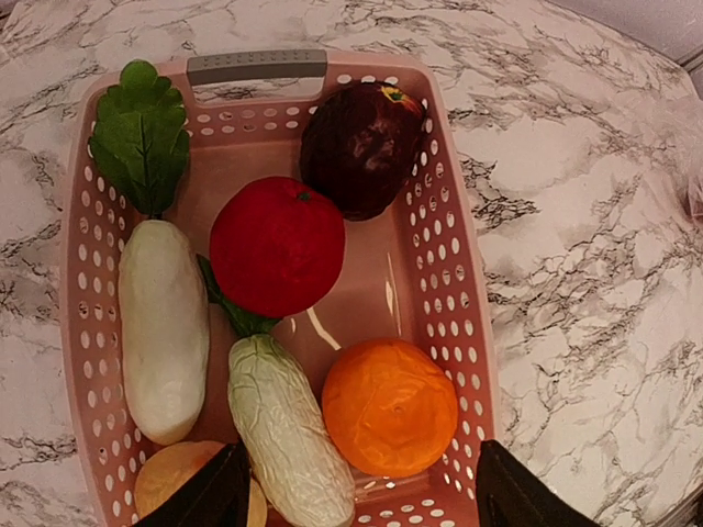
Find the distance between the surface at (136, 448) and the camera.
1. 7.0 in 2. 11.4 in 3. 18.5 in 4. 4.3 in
1
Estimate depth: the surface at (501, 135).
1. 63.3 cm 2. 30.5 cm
2
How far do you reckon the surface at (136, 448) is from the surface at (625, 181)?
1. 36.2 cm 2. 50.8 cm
2
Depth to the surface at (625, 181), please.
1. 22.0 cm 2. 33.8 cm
2
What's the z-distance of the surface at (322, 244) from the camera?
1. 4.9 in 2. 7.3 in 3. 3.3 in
2
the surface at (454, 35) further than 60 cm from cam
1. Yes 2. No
2
